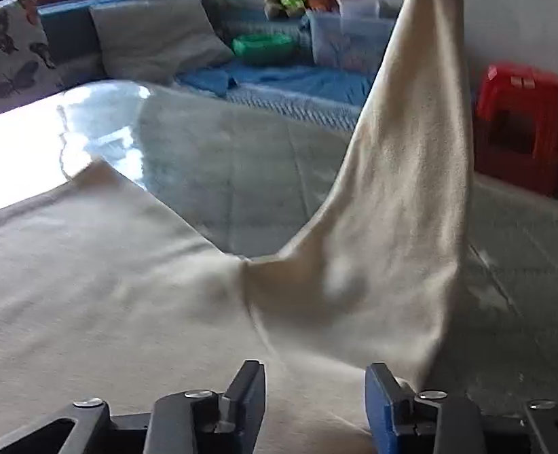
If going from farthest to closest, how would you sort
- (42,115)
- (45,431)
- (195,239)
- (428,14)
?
(42,115), (195,239), (428,14), (45,431)

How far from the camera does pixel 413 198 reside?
0.773 ft

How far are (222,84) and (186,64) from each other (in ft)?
1.037

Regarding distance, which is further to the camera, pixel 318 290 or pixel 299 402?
pixel 318 290

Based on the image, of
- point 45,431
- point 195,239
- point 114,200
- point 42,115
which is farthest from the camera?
point 42,115

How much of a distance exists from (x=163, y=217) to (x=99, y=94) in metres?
0.378

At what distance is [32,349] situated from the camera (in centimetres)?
21.2

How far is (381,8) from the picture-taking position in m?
1.880

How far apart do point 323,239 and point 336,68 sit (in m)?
1.897

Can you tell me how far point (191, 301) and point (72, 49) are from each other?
2011 millimetres

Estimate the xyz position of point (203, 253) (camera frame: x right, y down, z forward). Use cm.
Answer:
(-4.2, 1.5, 27.9)

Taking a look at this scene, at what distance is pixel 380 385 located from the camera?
0.384 feet

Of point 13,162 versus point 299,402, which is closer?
point 299,402

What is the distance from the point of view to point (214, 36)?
7.367ft

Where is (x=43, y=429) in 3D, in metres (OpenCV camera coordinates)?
(-0.046, 0.038, 0.085)

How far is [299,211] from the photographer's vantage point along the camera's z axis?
340 millimetres

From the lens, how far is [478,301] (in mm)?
252

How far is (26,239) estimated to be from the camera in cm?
29.8

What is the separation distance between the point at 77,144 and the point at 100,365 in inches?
12.29

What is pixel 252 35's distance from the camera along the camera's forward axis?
2244mm

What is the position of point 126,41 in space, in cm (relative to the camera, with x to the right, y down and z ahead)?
(-66.2, -80.0, 200.2)

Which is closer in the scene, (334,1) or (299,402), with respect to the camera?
(299,402)
